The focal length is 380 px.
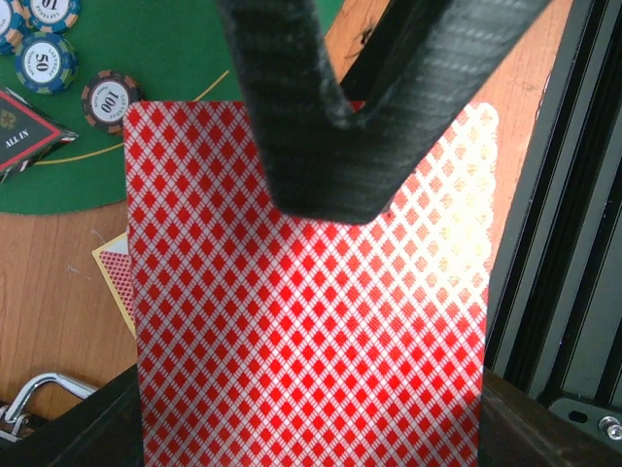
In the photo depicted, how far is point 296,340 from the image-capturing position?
6.9 centimetres

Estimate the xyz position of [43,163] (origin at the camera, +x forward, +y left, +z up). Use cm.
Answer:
(26.3, 18.4, 5.0)

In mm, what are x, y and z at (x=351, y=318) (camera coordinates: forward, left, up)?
(68, -8, -15)

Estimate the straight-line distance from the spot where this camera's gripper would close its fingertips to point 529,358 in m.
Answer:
0.213

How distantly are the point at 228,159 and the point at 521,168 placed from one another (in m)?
0.222

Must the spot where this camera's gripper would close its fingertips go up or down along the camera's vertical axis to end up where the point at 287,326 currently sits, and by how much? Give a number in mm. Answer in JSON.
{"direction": "up", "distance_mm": 18}

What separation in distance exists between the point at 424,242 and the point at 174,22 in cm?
25.4

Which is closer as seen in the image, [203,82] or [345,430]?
[345,430]

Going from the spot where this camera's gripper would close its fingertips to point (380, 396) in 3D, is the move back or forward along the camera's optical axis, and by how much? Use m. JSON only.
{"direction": "back", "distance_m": 0.026}

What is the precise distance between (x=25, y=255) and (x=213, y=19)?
211 millimetres

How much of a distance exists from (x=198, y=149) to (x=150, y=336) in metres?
0.035

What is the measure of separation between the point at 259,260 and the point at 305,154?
0.024 meters

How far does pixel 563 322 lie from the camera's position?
238 millimetres

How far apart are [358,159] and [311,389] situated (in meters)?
0.043

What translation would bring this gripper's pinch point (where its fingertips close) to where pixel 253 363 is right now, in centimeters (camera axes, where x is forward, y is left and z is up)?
(-2.6, 1.1, 1.1)

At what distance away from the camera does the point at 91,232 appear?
0.264 metres

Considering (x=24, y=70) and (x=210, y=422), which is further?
(x=24, y=70)

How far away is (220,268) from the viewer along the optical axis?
0.068 m

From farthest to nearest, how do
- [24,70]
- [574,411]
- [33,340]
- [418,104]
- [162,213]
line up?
[33,340] > [24,70] > [574,411] > [162,213] > [418,104]

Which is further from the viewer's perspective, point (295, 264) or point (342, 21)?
point (342, 21)

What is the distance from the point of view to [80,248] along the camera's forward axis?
0.266 meters

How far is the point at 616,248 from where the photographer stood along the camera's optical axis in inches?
9.00

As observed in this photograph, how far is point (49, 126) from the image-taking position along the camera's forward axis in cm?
25.0

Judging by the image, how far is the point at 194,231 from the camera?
6.7cm

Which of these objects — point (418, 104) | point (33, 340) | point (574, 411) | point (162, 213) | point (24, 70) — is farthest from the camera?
point (33, 340)

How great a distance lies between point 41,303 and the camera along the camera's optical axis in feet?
0.891

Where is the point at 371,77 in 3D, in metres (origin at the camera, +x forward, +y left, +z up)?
(0.071, -0.012, 0.030)
